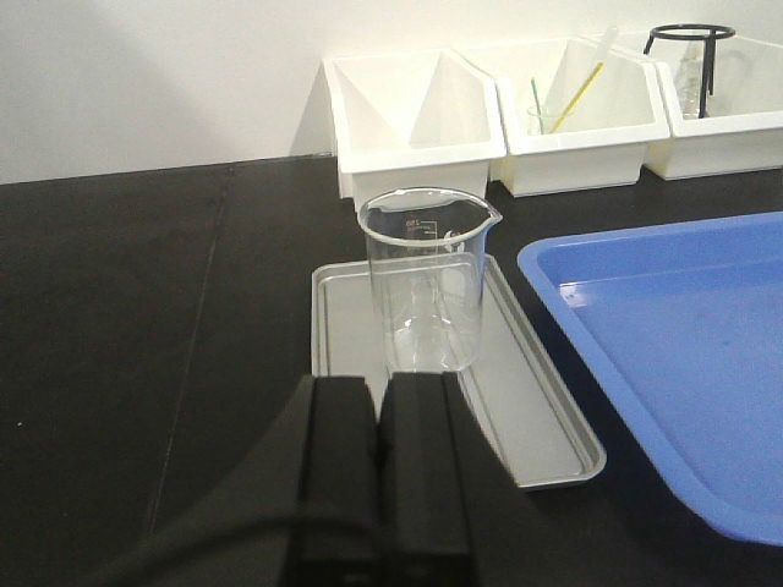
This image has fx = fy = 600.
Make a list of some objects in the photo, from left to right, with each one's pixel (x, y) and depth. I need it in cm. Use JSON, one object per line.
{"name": "white plastic bin", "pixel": [414, 119], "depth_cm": 75.1}
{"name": "clear glass beaker", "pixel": [426, 247], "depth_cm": 31.6}
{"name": "gray rectangular tray", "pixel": [521, 404], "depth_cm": 34.2}
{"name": "small glass beaker", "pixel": [543, 120], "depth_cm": 72.5}
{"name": "white plastic bin", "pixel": [606, 138], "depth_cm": 56.4}
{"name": "blue plastic tray", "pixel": [679, 325], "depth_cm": 39.8}
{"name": "clear bottle", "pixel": [688, 78], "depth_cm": 63.5}
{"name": "white plastic bin", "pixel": [743, 130], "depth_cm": 57.2}

